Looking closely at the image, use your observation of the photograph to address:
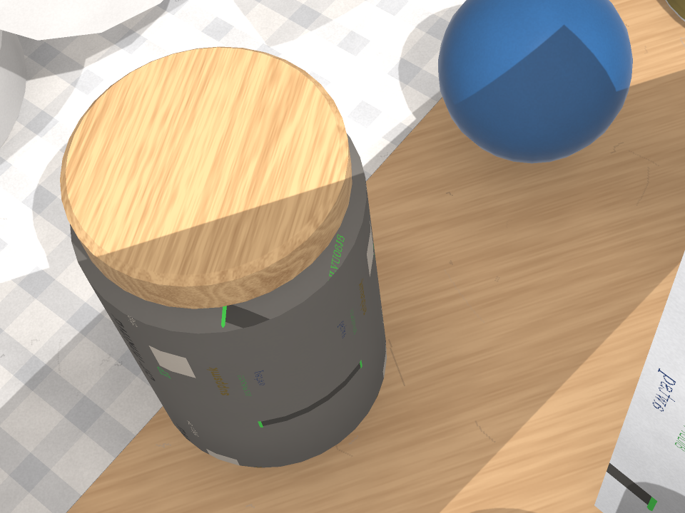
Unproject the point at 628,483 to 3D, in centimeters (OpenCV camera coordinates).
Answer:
(7.9, 6.3, 30.5)

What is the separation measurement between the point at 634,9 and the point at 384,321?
16.8 cm

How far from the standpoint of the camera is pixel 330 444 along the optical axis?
0.347 meters

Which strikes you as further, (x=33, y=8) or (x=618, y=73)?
(x=618, y=73)

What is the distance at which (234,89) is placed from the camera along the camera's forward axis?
276mm

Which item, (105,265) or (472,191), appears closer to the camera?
(105,265)

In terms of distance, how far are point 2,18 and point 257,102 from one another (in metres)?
0.108

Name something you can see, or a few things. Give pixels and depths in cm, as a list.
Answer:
- jar [232, 250]: 25.3 cm

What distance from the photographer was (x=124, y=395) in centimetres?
37.2

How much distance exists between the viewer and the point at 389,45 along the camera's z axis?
438 mm

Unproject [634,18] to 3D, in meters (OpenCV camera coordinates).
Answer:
(0.115, -0.094, 0.435)

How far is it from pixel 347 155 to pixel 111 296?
0.067 m

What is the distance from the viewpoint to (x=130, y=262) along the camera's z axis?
0.253m

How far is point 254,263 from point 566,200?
0.177 m

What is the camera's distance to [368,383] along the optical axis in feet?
1.115

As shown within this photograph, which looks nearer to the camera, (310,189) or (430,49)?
(310,189)

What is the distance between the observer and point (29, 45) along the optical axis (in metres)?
0.455

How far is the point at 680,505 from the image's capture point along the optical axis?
289 mm
